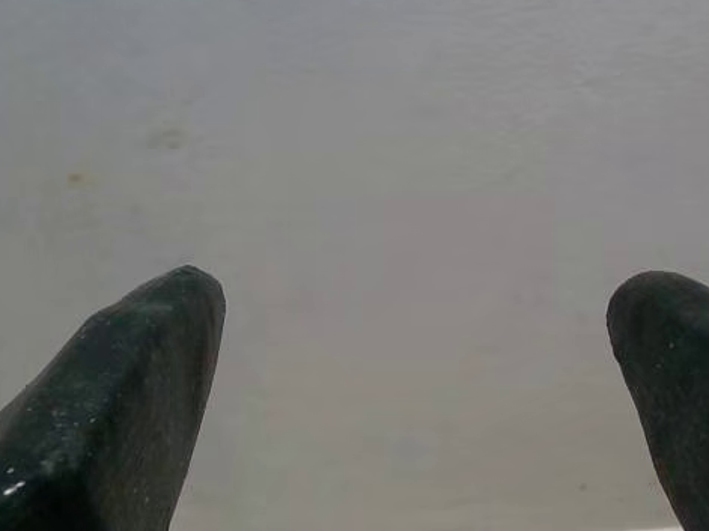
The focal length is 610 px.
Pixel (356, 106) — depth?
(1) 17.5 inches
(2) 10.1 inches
1
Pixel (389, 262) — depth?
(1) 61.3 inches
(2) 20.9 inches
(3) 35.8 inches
2
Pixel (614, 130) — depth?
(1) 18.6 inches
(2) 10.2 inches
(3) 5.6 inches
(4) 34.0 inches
1
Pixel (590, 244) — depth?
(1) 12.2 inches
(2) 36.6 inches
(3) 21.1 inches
3
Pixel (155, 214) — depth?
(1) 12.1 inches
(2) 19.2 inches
2
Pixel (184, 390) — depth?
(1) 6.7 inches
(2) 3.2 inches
2
